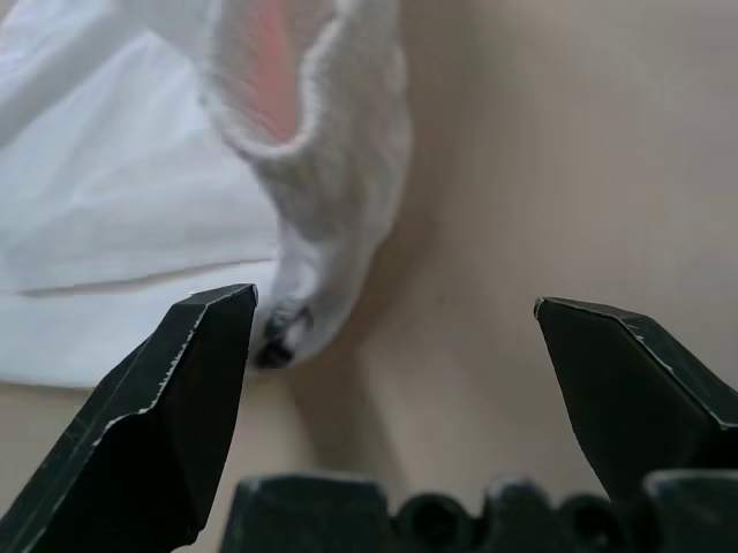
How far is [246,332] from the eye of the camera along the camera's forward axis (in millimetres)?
88

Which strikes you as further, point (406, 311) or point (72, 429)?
point (406, 311)

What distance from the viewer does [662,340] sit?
0.071 meters

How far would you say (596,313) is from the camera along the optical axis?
0.262 ft

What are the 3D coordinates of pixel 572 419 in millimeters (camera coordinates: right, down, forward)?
(40, 29, 87)

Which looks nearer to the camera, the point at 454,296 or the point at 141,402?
the point at 141,402

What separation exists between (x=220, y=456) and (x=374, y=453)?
4.6 centimetres

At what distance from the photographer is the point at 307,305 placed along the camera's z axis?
99mm

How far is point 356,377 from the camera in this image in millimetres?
118

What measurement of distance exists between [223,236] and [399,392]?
0.239 feet

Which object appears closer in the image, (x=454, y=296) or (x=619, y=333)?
(x=619, y=333)

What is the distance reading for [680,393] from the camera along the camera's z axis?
0.062 m

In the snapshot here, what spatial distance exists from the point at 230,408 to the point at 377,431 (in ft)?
0.142

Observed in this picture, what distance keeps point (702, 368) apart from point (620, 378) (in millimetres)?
11

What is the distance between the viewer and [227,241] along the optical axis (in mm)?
141

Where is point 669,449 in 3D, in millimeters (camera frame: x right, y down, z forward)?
(44, 26, 64)

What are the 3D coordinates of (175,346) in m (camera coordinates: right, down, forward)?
(-0.027, 0.011, 0.066)

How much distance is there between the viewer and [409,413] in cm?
11.1

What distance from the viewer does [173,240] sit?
15.0cm

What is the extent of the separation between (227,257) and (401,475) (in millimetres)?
81
